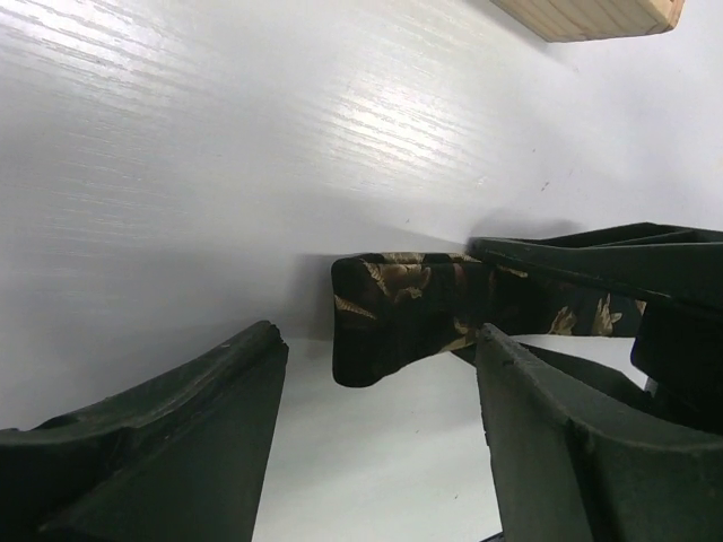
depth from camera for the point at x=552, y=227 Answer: 9 inches
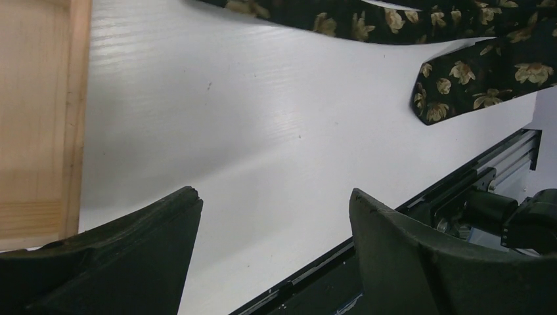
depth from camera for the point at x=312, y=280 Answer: 12 inches
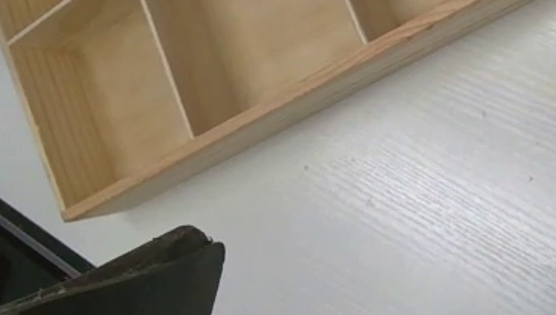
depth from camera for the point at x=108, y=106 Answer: 18 inches
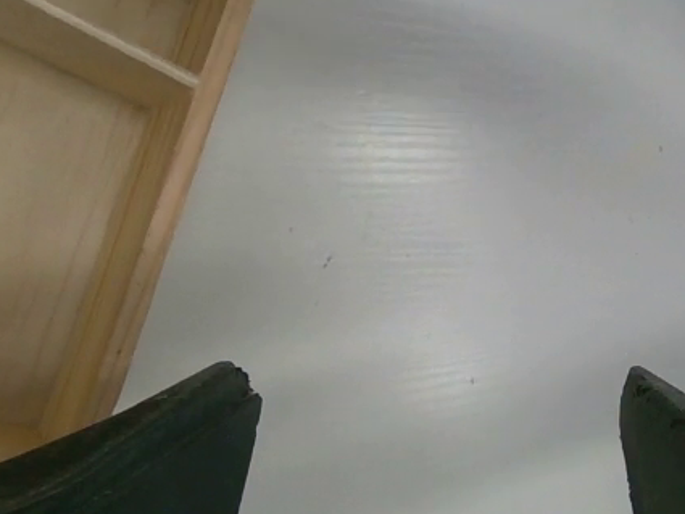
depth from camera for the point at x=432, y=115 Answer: 12 inches
